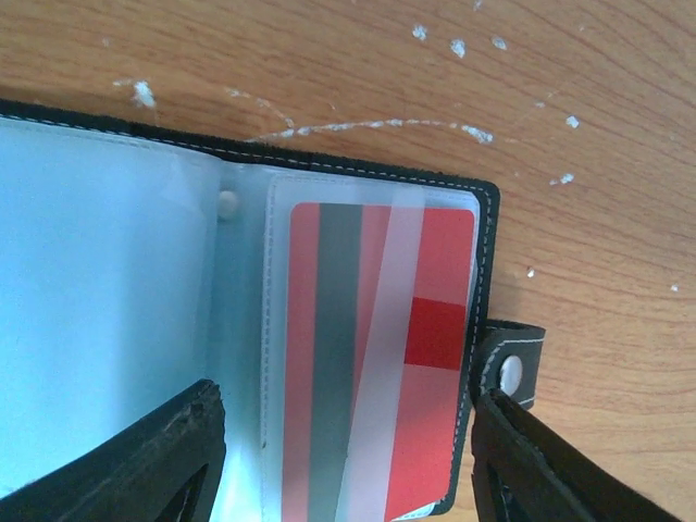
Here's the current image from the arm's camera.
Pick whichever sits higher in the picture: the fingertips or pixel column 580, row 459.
The fingertips
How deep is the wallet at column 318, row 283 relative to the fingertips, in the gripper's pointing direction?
Approx. 12 mm
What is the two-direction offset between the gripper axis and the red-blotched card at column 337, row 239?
Left 4 mm; up 33 mm
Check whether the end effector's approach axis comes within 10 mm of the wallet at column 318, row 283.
No
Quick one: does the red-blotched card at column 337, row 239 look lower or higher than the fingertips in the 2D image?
Higher
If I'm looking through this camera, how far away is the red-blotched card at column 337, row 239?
Approx. 95 mm
